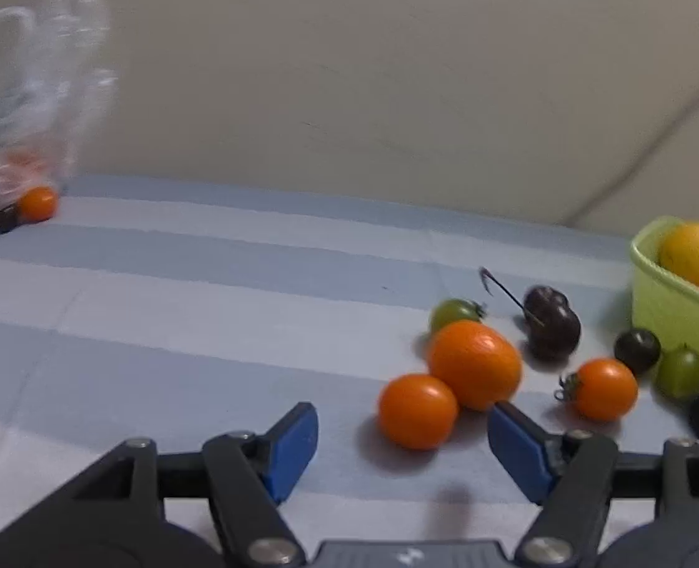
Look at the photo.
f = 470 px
the point at (24, 352) depth value:
18.8 cm
additional distance the striped tablecloth at (148, 312) beyond the point at (460, 482):
6.9 cm
far object the green basket at (692, 312) vs the point at (500, 500):
the green basket at (692, 312)
distance from camera to the point at (423, 479):
16.0 cm
real distance the striped tablecloth at (148, 312) to the point at (171, 422):
7.8 cm
